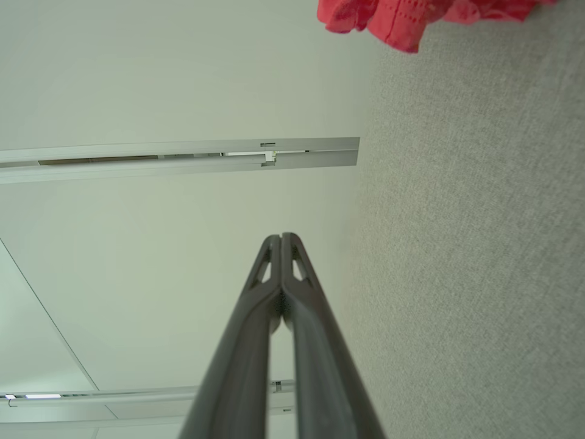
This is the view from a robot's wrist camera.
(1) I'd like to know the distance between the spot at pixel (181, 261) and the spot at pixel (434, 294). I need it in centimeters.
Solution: 75.4 cm.
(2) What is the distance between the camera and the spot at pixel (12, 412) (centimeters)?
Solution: 120.4 cm.
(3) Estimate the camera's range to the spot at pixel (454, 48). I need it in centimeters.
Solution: 19.7 cm.
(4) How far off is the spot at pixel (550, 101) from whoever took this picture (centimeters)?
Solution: 13.7 cm.
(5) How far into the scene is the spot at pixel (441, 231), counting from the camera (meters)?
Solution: 0.221 m.
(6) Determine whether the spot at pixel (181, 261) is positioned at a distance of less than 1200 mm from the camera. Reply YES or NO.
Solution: YES.
